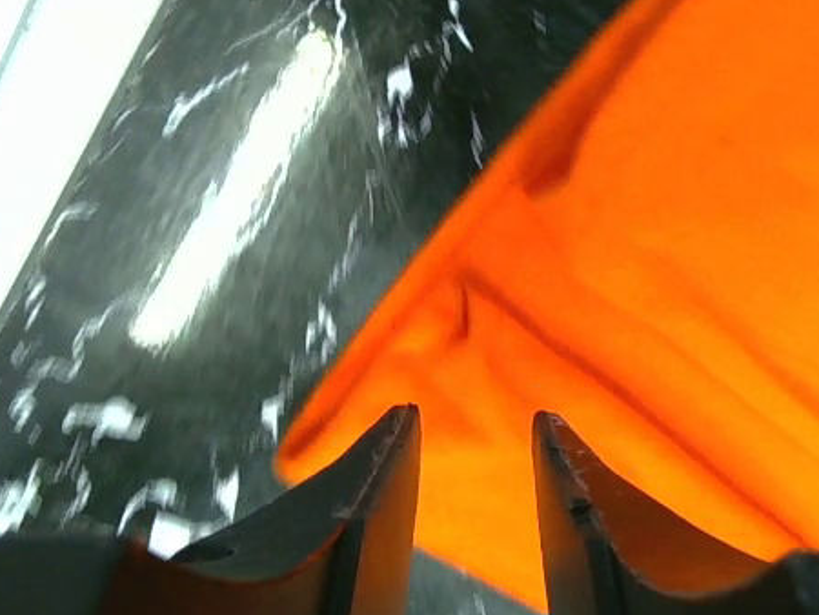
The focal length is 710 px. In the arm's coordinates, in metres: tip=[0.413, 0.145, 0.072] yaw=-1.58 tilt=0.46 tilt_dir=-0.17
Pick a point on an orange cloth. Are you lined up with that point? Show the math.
Orange cloth: at (763, 248)
Spot straight below the gripper: (462, 317)
Gap right in the picture: about 0.085 m
Gap up in the picture: about 0.021 m
Picture right, in the arm's axes = (cos(yaw), sin(yaw)) = (cos(-1.58), sin(-1.58)) = (-0.009, -1.000)
Picture up, in the arm's axes = (-sin(yaw), cos(yaw)) = (1.000, -0.009)
Move = gap right * picture right + gap up * picture up = 0.085 * (-0.009, -1.000) + 0.021 * (1.000, -0.009) = (0.020, -0.085) m
Goal = tip + move = (0.413, 0.145) + (0.020, -0.085) = (0.433, 0.060) m
Length of the move = sqrt(0.020^2 + (-0.085)^2) = 0.087 m
Lined up (within 0.02 m)? 0.087 >= 0.02, so no
